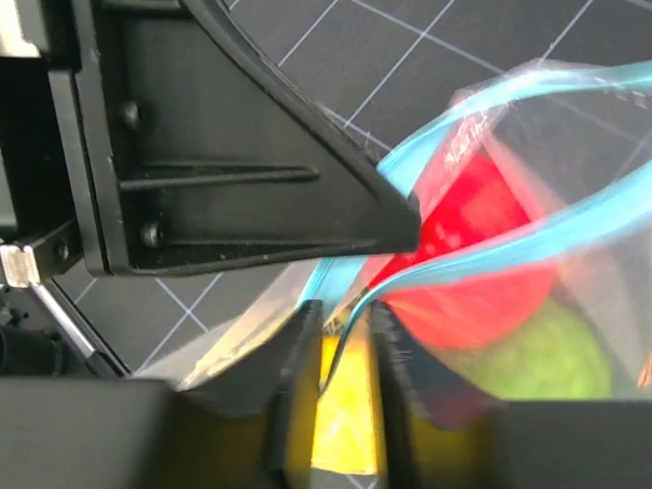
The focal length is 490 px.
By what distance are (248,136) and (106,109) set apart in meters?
0.03

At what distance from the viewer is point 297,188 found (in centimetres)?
13.4

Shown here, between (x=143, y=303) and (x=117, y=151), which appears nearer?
(x=117, y=151)

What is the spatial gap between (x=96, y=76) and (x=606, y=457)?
0.11 m

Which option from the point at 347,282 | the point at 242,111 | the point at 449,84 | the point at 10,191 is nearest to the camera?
the point at 10,191

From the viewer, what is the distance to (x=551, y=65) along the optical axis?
389 mm

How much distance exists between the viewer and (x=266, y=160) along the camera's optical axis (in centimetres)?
13.0

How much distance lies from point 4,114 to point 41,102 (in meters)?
0.01

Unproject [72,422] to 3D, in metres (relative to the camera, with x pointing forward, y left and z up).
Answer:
(0.034, 0.017, -0.012)

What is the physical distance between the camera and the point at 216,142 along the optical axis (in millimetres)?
126

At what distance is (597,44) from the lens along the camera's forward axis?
1.257 feet

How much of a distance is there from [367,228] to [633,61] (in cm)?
35.3

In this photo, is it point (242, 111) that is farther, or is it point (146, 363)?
point (146, 363)

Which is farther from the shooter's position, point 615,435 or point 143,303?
point 143,303

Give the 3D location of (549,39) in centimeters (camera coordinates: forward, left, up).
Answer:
(39.8, -18.6, 17.1)

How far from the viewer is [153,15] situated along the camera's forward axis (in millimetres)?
112

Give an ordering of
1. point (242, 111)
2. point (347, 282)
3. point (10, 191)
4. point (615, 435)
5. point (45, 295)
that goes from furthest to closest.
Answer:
point (45, 295), point (347, 282), point (242, 111), point (10, 191), point (615, 435)

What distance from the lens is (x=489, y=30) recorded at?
41.9 centimetres

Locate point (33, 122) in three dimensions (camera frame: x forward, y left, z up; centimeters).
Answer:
(10.9, 6.3, 2.6)

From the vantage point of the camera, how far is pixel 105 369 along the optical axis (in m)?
0.43

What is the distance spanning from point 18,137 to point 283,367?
0.07 meters

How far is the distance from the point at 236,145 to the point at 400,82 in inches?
13.30

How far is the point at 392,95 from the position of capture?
0.43 metres
